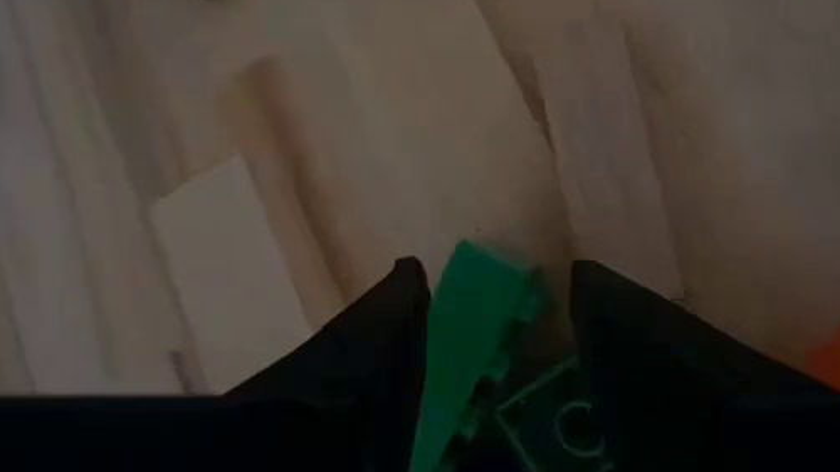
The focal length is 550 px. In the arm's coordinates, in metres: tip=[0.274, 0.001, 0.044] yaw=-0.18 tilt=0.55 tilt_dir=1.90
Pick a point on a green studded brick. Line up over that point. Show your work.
Green studded brick: at (481, 325)
Going straight down, the gripper lands at: (528, 282)
Gap right in the picture: about -0.012 m
Gap up in the picture: about -0.010 m
Picture right, in the arm's axes = (cos(yaw), sin(yaw)) = (cos(-0.18), sin(-0.18)) = (0.984, -0.179)
Picture up, in the arm's axes = (-sin(yaw), cos(yaw)) = (0.179, 0.984)
Move = gap right * picture right + gap up * picture up = -0.012 * (0.984, -0.179) + (-0.010) * (0.179, 0.984) = (-0.014, -0.008) m
Target = tip + move = (0.274, 0.001) + (-0.014, -0.008) = (0.260, -0.007) m
Distance to move = sqrt((-0.014)^2 + (-0.008)^2) = 0.016 m
Lined up already (within 0.02 m)? 0.016 < 0.02, so yes
